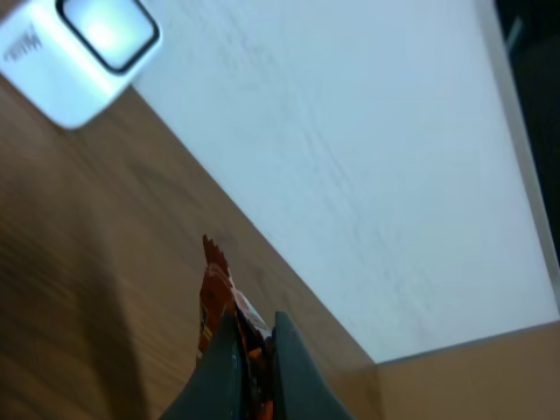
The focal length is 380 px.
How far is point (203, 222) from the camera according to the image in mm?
460

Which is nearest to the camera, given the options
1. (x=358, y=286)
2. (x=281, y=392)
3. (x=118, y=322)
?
(x=281, y=392)

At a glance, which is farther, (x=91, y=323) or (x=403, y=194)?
(x=403, y=194)

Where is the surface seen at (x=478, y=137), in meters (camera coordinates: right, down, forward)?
(0.242, -0.089, 0.478)

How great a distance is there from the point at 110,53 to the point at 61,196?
0.126 m

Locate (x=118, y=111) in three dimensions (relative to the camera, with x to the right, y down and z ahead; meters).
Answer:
(-0.174, -0.106, 0.394)

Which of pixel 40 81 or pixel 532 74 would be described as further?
pixel 532 74

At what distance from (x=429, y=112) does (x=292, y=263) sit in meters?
0.309

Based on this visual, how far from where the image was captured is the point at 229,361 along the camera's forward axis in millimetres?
66

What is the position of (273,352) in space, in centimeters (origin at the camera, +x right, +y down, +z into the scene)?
(-0.1, 2.7, 7.1)

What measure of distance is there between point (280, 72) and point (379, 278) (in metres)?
0.390

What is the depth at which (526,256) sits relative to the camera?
24.50 inches

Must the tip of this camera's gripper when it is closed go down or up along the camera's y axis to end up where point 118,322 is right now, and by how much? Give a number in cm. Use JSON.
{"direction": "down", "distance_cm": 5.6}

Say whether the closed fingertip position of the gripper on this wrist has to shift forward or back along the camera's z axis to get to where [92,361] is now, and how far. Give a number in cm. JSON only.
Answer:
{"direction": "forward", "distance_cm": 16.7}

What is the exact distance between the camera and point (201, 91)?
0.440m

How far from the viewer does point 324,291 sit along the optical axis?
0.678m

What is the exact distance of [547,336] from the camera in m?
0.734

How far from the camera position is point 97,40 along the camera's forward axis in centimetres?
29.6

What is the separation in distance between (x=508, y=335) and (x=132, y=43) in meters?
0.820

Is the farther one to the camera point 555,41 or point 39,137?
point 555,41

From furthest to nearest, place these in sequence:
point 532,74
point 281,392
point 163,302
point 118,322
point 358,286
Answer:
1. point 358,286
2. point 532,74
3. point 163,302
4. point 118,322
5. point 281,392

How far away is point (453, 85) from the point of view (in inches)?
17.16

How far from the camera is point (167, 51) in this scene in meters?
0.410

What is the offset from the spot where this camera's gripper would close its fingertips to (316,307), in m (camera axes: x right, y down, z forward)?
(0.071, 0.137, 0.579)

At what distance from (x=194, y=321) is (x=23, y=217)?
0.187m

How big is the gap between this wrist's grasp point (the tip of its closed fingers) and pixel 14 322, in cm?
20.9

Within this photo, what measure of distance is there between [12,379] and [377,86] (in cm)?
42.5
